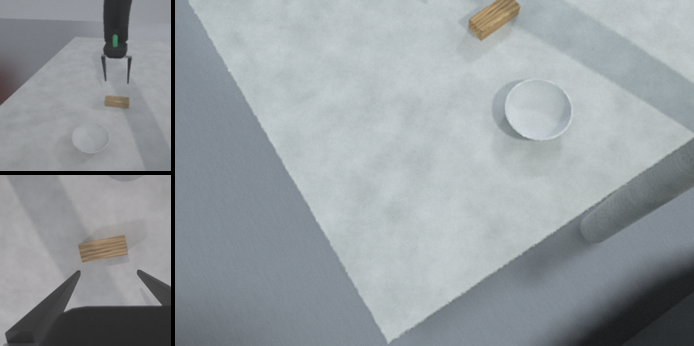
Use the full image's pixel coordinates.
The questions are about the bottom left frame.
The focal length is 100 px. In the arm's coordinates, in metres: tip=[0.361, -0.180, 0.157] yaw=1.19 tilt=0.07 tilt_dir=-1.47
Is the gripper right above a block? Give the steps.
Block: pixel (103, 248)
Where the gripper would land: (108, 258)
Offset right in the picture ≈ -0.010 m
Offset up in the picture ≈ 0.025 m
Picture right, in the arm's axes = (cos(yaw), sin(yaw)) = (cos(1.19), sin(1.19)) = (0.372, 0.928)
Picture up, in the arm's axes = (-sin(yaw), cos(yaw)) = (-0.928, 0.372)
Move = offset right * picture right + offset up * picture up = -0.010 * (0.372, 0.928) + 0.025 * (-0.928, 0.372) = (-0.027, 0.000) m
New position = tip + move = (0.361, -0.180) + (-0.027, 0.000) = (0.334, -0.180) m
Length of the move = sqrt((-0.027)^2 + 0.000^2) = 0.027 m
Lined up (within 0.02 m)? 0.027 >= 0.02, so no
